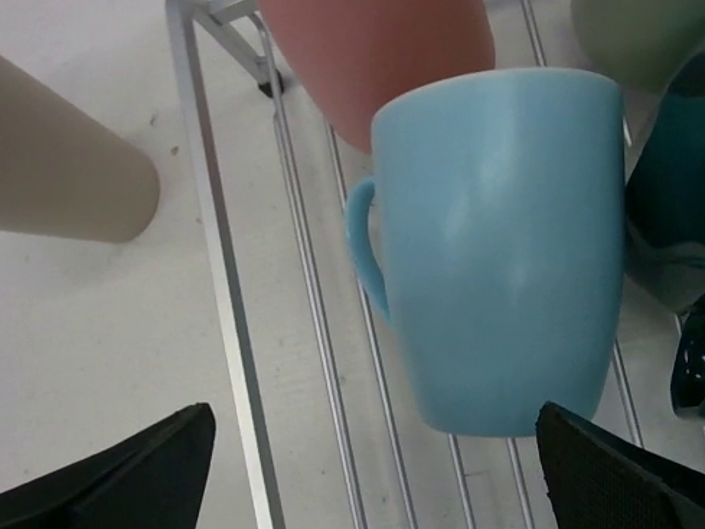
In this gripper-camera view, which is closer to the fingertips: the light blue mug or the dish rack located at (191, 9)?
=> light blue mug
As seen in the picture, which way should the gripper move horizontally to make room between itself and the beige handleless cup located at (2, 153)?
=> right
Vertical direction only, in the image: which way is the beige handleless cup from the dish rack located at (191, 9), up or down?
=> down
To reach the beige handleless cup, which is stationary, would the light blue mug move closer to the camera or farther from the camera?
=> farther
